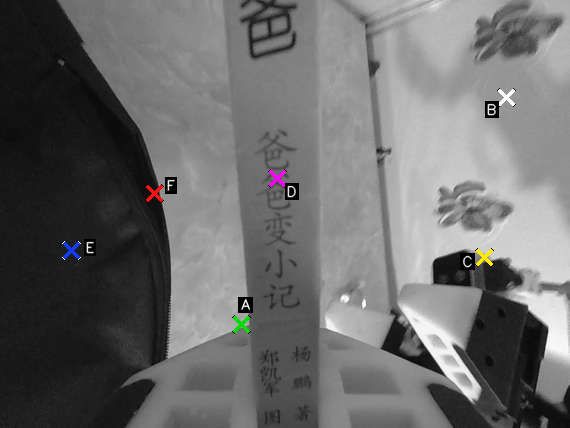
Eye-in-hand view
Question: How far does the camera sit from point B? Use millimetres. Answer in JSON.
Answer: {"estimate_mm": 543}

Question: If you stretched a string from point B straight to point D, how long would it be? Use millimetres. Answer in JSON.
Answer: {"estimate_mm": 630}

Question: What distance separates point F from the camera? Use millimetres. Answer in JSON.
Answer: {"estimate_mm": 204}

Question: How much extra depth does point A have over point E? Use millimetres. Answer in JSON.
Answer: {"estimate_mm": 164}

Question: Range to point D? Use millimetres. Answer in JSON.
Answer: {"estimate_mm": 48}

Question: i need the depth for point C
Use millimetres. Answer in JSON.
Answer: {"estimate_mm": 279}

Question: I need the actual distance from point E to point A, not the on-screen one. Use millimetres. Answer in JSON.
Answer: {"estimate_mm": 199}

